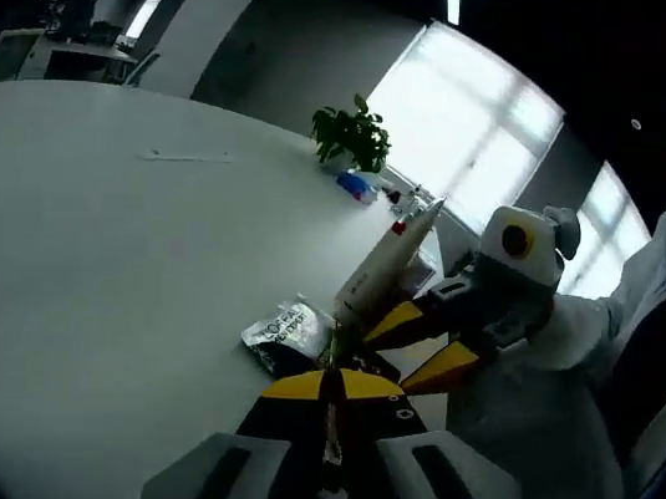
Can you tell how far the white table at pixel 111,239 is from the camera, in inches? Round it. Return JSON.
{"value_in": 7}
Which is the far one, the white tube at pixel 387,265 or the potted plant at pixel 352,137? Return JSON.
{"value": "potted plant"}
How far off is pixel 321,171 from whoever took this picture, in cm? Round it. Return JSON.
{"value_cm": 101}
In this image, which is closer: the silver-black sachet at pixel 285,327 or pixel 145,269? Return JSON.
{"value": "pixel 145,269"}
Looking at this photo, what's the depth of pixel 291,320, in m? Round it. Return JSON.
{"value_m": 0.26}
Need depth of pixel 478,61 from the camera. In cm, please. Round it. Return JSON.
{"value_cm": 191}
